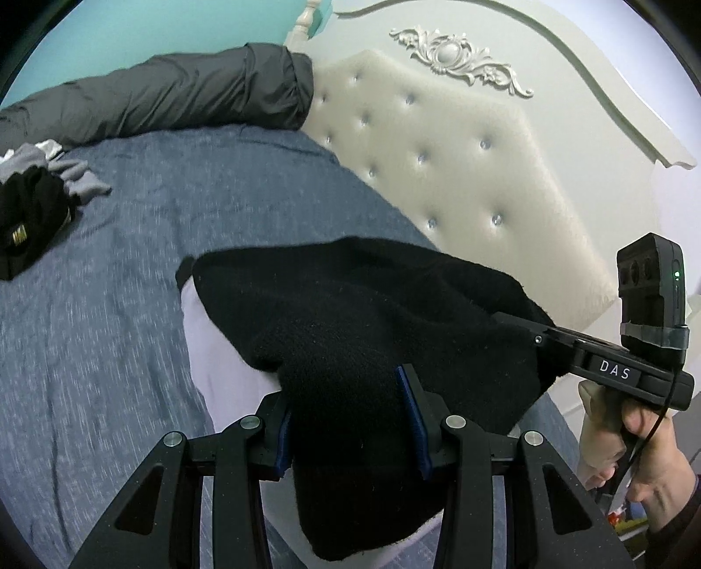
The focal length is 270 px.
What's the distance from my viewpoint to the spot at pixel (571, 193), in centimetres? 30.6 centimetres
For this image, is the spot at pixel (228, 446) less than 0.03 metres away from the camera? No
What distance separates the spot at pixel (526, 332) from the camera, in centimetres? 14.0 centimetres
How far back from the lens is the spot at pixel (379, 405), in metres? 0.090 metres
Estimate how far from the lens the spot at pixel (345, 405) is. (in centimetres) 8.7 centimetres
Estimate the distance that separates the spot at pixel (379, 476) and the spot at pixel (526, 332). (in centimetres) 12.3 centimetres
